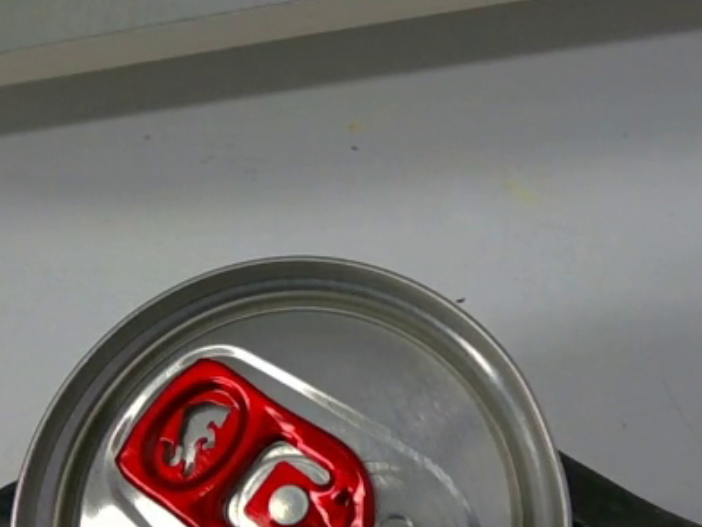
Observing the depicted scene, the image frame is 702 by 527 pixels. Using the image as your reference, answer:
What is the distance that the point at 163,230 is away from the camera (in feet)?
0.928

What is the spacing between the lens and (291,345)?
0.079 m

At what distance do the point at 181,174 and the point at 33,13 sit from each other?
0.077 meters

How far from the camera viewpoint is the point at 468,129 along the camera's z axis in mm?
275

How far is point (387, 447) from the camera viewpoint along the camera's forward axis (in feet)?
0.234

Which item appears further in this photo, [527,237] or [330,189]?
[330,189]

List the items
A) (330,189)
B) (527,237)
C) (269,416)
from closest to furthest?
(269,416) < (527,237) < (330,189)

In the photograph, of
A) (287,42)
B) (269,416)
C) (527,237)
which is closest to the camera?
(269,416)

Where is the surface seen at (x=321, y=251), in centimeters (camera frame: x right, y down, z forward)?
(-1.1, -0.4, 26.4)

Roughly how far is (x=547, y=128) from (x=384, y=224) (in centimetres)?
7.2

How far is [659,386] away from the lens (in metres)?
0.222

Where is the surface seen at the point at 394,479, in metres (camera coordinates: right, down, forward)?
(0.004, 0.022, 0.069)

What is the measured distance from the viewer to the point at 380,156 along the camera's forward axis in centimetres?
27.7

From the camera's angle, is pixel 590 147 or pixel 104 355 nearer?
pixel 104 355

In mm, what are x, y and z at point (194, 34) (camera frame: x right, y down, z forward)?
(-52, -76, 241)

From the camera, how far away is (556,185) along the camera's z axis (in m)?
0.258

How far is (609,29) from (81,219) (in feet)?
0.740

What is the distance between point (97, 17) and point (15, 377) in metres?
0.136

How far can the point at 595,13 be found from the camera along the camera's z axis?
285mm

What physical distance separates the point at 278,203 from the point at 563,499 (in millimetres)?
222

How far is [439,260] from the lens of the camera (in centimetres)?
25.5

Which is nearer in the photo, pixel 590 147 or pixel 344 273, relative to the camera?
pixel 344 273

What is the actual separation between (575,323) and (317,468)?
0.184 metres
